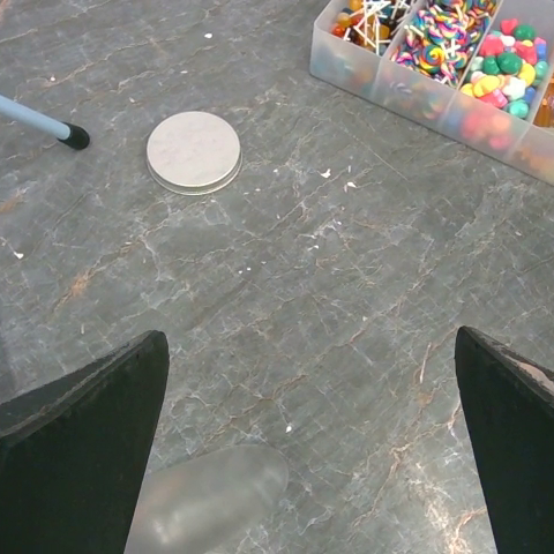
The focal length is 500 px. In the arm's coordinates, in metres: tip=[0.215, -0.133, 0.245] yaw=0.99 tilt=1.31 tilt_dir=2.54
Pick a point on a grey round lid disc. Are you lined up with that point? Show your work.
Grey round lid disc: at (194, 141)
Where the gripper would land, going straight down: (287, 439)
Gap right in the image ≈ -0.088 m
Gap up in the image ≈ 0.253 m
Image right, in the arm's axes = (cos(yaw), sin(yaw)) = (cos(0.99), sin(0.99)) = (0.549, 0.836)
Image up, in the arm's axes = (-sin(yaw), cos(yaw)) = (-0.836, 0.549)
Move = gap right × image right + gap up × image up = -0.088 × (0.549, 0.836) + 0.253 × (-0.836, 0.549) = (-0.260, 0.065) m
New position = tip + move = (0.215, -0.133) + (-0.260, 0.065) = (-0.045, -0.068) m
Distance to move = √((-0.260)² + 0.065²) = 0.268 m
Lined up (within 0.02 m)? 0.268 ≥ 0.02, so no
